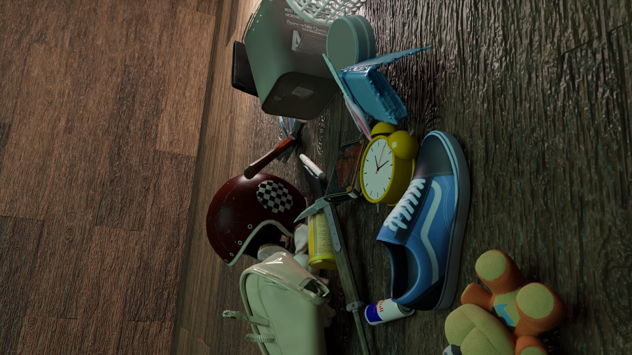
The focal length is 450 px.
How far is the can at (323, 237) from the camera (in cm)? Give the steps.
Edge pixels: (321, 212), (322, 269)
Physical span across the view ≈ 11.0 cm
Span in the image = sqrt((322 - 321)^2 + (269 - 212)^2) = 57 px
Distance = focal length * physical span / span in the image = 450 * 11.0 / 57 = 86.8 cm
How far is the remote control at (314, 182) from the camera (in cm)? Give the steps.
Edge pixels: (303, 165), (320, 197)
Physical span across the view ≈ 8.3 cm
Span in the image = sqrt((320 - 303)^2 + (197 - 165)^2) = 36 px
Distance = focal length * physical span / span in the image = 450 * 8.3 / 36 = 103.8 cm
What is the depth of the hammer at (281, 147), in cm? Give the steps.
Edge pixels: (291, 118), (250, 179)
Physical span across the view ≈ 17.2 cm
Span in the image = sqrt((291 - 250)^2 + (179 - 118)^2) = 73 px
Distance = focal length * physical span / span in the image = 450 * 17.2 / 73 = 106.0 cm
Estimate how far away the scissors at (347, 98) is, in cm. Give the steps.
Edge pixels: (322, 54), (371, 139)
Physical span across the view ≈ 17.1 cm
Span in the image = sqrt((371 - 322)^2 + (139 - 54)^2) = 98 px
Distance = focal length * physical span / span in the image = 450 * 17.1 / 98 = 78.5 cm
